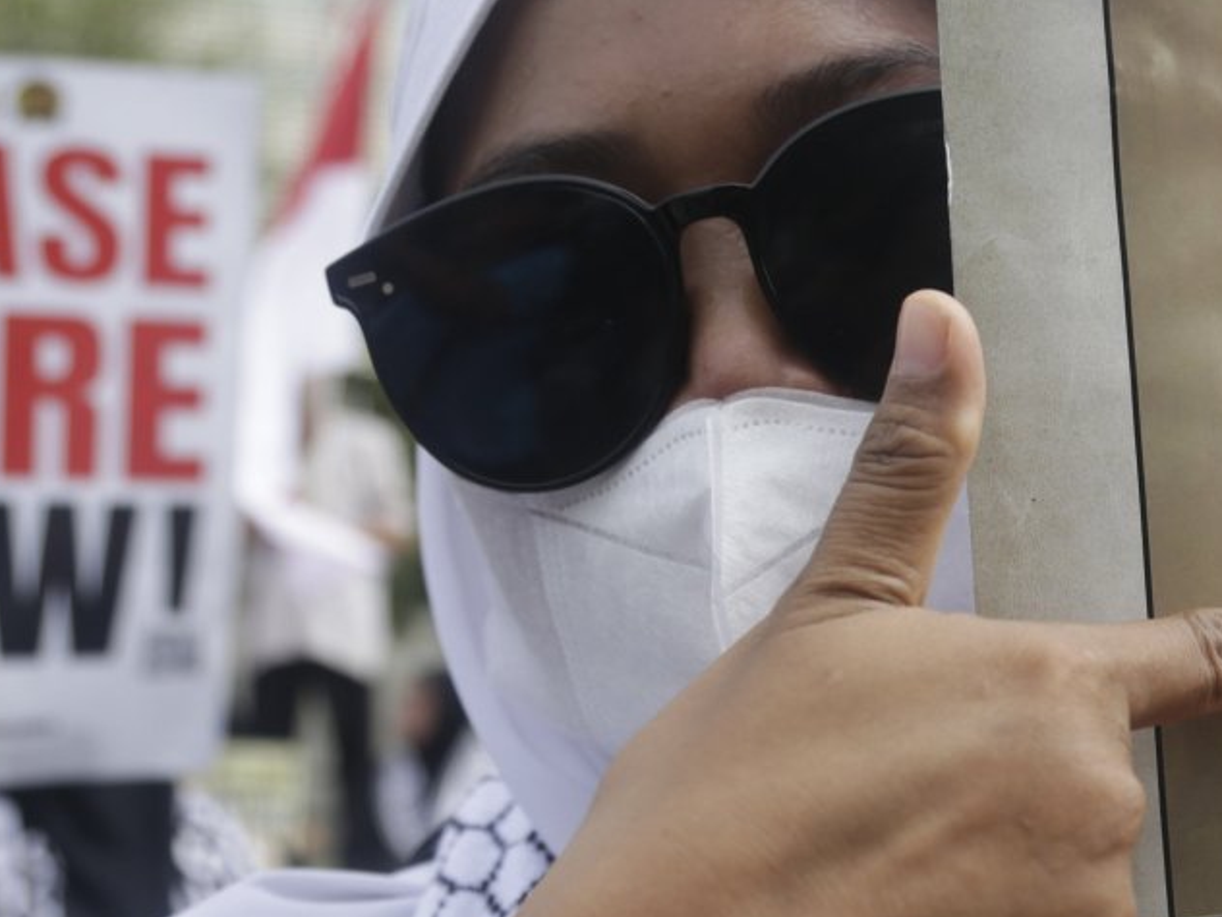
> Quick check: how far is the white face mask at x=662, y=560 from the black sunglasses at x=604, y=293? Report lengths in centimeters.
5.9 cm.
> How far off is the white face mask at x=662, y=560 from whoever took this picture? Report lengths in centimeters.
52.8 cm.
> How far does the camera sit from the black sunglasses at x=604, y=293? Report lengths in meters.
0.543 m.
